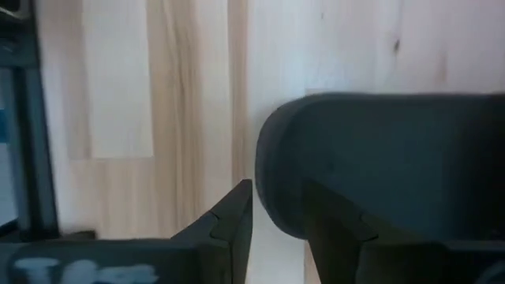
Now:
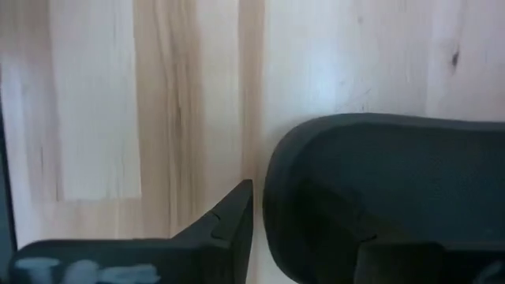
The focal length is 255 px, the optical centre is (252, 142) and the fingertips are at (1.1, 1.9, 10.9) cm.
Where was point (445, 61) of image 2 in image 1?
[388, 48]
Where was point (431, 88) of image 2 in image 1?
[378, 70]
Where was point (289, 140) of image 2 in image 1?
[274, 120]
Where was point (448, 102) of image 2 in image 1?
[392, 81]
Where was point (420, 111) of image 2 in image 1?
[370, 88]
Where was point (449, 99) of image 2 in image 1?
[393, 78]
